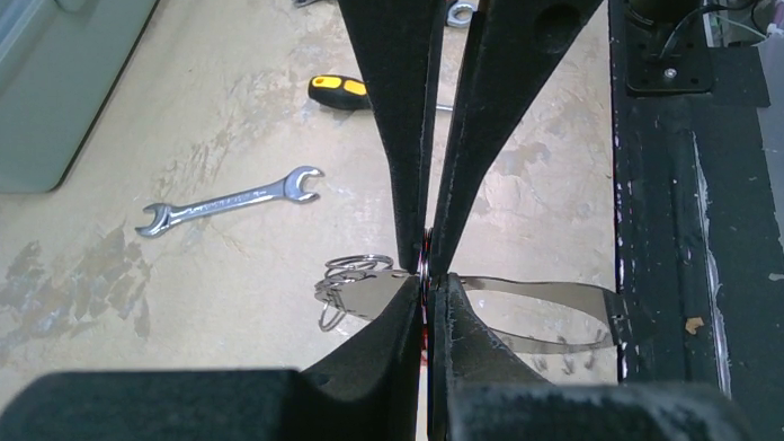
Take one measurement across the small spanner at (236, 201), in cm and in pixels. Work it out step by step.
Actual size: about 14.3 cm
Endpoints: (151, 223), (302, 185)
Size in the image = sqrt((302 - 151)^2 + (223 - 185)^2) = 156 px
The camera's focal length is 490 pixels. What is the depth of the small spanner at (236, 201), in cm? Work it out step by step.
Distance = focal length * actual size / size in the image = 490 * 14.3 / 156 = 44.9 cm
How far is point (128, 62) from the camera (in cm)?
53.9
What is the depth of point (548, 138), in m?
0.416
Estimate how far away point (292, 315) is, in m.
0.376
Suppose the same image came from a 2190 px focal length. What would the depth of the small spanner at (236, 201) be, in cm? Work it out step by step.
Distance = focal length * actual size / size in the image = 2190 * 14.3 / 156 = 200.8 cm
